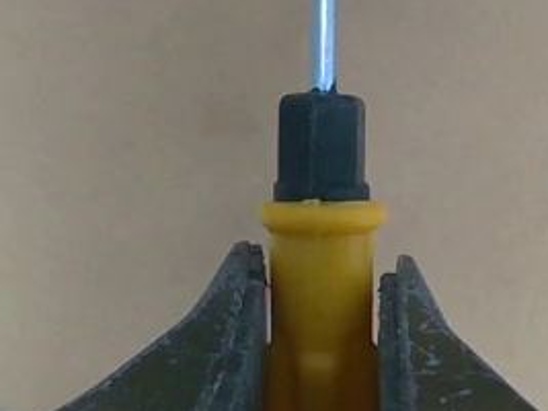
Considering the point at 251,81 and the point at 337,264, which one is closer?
the point at 337,264

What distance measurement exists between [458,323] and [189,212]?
0.319ft

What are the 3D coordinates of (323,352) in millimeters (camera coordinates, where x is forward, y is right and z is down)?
(125, 7, 20)

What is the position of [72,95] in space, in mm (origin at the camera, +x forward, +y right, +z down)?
(231, -50, -28)

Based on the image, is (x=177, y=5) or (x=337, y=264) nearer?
(x=337, y=264)

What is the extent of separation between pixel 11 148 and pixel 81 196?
0.021m

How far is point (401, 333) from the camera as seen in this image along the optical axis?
10.4 centimetres

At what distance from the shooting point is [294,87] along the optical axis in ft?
0.794

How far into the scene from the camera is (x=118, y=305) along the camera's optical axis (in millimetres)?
254

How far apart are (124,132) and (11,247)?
0.043m

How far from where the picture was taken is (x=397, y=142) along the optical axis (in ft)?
0.839

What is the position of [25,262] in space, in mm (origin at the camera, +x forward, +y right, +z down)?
(246, -65, 15)

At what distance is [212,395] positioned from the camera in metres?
0.088

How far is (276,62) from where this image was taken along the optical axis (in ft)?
0.782

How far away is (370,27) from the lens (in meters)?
0.241

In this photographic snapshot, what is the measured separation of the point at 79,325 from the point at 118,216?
34mm

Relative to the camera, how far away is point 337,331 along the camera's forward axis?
0.410 feet

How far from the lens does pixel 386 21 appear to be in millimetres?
242

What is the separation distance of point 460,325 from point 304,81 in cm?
10.0
